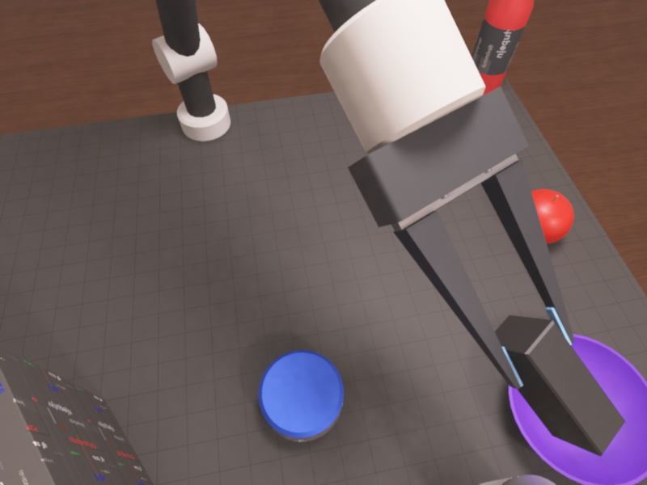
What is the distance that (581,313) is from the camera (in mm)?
510

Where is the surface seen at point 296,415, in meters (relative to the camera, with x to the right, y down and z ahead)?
(-0.026, 0.166, 0.417)

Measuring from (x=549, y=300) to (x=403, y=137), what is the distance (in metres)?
0.139

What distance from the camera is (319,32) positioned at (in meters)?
2.157

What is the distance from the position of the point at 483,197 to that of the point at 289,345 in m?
0.335

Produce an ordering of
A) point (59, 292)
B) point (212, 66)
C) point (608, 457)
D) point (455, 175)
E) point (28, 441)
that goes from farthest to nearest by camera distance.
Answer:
point (212, 66) → point (59, 292) → point (608, 457) → point (28, 441) → point (455, 175)

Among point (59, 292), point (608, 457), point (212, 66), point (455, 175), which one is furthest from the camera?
point (212, 66)

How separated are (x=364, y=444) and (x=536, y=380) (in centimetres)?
23.7

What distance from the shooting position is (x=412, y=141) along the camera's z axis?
0.232 m

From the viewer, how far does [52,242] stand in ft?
1.846

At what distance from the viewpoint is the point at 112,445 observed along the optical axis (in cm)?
38.2

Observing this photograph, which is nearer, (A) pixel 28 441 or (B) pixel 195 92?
(A) pixel 28 441

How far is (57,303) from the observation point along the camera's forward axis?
517mm

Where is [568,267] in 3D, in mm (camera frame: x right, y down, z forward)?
(306, 31, 542)

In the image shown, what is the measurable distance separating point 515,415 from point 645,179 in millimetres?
1670

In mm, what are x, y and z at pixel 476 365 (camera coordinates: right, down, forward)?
(169, 136, 477)

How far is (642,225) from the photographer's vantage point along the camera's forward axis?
1541mm

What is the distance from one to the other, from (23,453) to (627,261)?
170.6cm

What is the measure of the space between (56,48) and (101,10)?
35.1 cm

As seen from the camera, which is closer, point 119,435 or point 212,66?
point 119,435

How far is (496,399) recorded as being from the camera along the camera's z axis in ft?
1.502

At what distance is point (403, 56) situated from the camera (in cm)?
21.3
